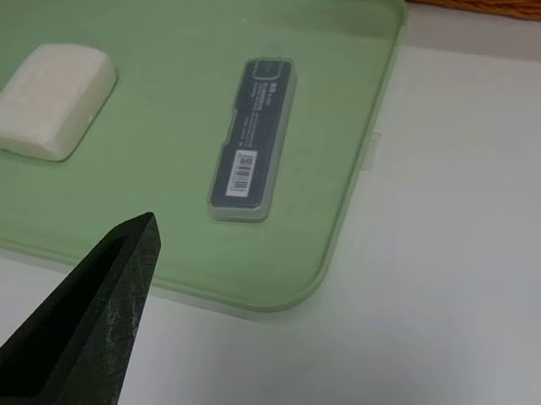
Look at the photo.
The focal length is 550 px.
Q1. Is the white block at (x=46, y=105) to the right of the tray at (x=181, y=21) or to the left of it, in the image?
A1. Left

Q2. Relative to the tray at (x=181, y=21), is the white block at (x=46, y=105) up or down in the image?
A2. Down

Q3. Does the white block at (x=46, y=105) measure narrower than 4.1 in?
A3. Yes

